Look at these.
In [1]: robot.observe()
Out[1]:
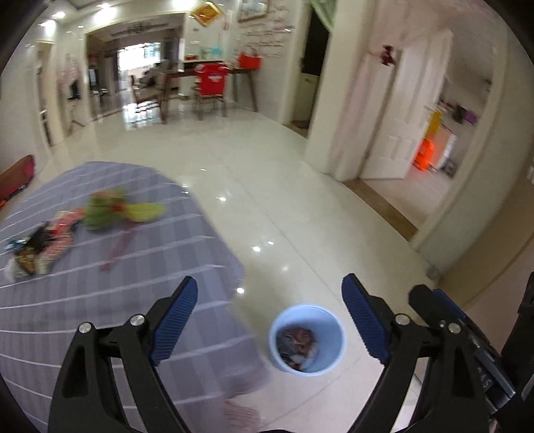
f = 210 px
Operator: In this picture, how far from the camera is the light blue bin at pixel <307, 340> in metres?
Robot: 0.68 m.
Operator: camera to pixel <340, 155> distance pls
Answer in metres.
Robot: 1.55 m.
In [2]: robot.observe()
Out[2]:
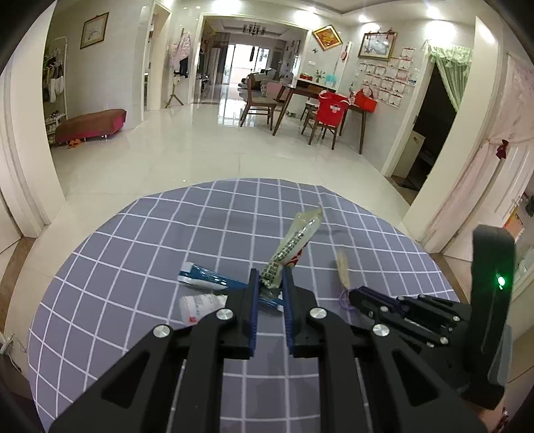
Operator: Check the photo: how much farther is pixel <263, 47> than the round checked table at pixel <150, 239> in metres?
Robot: 3.27 m.
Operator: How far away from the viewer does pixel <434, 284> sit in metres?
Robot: 0.22 m.
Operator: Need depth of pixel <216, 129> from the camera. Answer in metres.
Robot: 2.44 m.
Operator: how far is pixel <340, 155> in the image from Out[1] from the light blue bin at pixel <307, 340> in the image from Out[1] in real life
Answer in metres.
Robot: 1.39 m.
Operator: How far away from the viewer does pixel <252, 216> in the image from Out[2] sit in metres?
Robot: 0.26 m.
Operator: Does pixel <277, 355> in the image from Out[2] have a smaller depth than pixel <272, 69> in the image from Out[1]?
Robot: Yes.
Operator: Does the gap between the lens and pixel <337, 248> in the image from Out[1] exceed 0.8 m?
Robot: Yes.
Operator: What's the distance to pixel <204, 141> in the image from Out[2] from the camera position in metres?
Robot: 2.13 m.
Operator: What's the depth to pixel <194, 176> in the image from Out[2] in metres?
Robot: 1.56 m.
